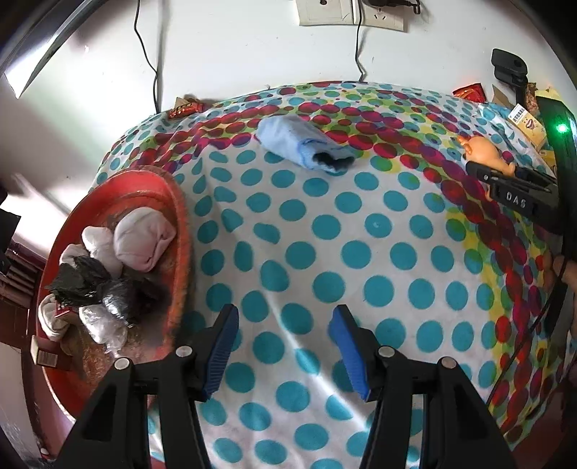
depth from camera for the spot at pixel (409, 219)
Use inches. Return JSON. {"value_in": 7}
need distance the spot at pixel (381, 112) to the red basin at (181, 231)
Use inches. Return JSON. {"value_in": 11}
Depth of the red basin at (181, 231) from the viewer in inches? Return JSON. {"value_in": 6}
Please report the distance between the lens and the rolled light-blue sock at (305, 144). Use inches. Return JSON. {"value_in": 6}
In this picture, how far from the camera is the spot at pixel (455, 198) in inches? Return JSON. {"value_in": 7}
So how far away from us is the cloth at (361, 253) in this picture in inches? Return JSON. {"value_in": 7}
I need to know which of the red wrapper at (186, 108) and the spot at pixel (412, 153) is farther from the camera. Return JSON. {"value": "red wrapper at (186, 108)"}
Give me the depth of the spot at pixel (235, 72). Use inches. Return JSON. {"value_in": 11}
